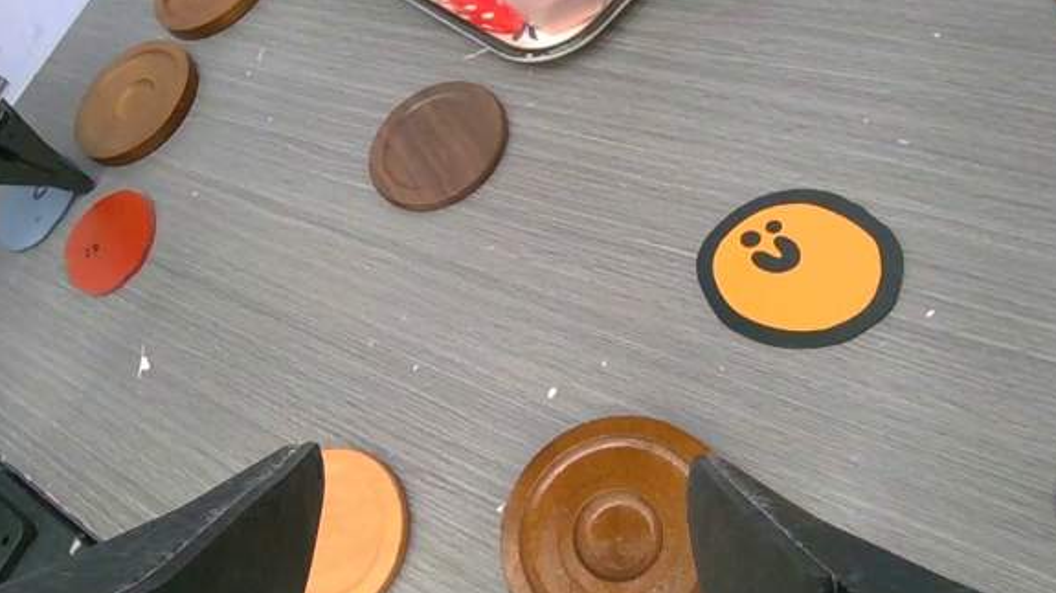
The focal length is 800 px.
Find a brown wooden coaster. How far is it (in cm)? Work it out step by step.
Pixel: (441, 138)
Endpoints: (386, 198), (491, 93)
Size in pixels = sqrt((491 - 386)^2 + (198 - 93)^2) = 148 px
True size: about 8.9 cm
Distance = focal length * true size / size in pixels = 800 * 8.9 / 148 = 48.1 cm
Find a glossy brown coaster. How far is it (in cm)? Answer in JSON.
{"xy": [597, 542], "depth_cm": 35.2}
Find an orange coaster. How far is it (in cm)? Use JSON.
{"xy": [360, 549], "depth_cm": 39.3}
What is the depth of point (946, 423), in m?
0.33
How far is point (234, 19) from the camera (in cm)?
60.3
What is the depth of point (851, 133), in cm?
38.8
